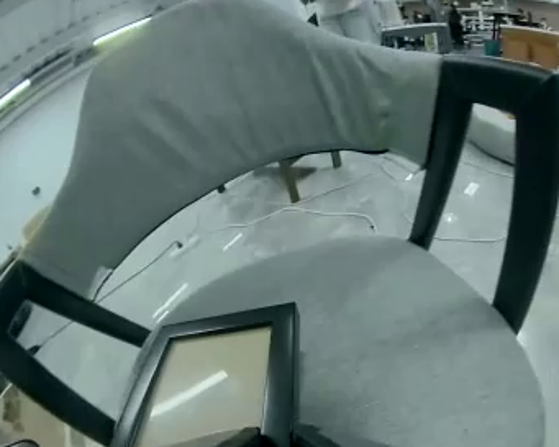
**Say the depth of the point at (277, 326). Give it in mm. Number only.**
132

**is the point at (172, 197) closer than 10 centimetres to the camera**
No

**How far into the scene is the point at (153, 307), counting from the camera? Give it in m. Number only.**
1.088

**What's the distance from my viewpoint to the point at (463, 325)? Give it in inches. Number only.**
6.8

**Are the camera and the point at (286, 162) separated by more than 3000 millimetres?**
No

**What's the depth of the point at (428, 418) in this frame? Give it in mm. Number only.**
119

